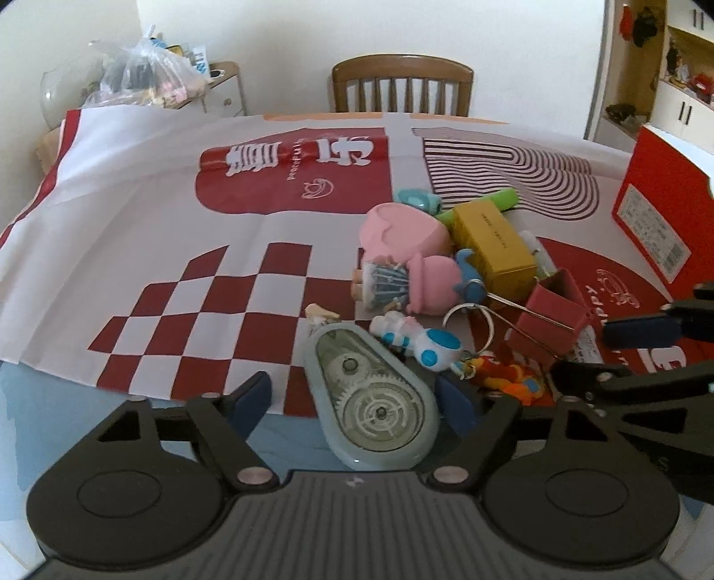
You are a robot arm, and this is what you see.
**For this image, determine the depth of the grey tape dispenser at [371, 397]. In mm, please. Answer in a sentence.**
It's about 137 mm away.

**Depth estimate for the toys at [415, 277], please. In mm, please. Tell me briefly.**
182 mm from the camera.

**Give me the depth of the table at [134, 214]. In mm, please. Tell me briefly.**
Somewhere near 297 mm.

**I want to know how far the surface at [385, 381] is from the table at [134, 214]. In mm, please. Tell me briefly.**
Around 320 mm, point to point.

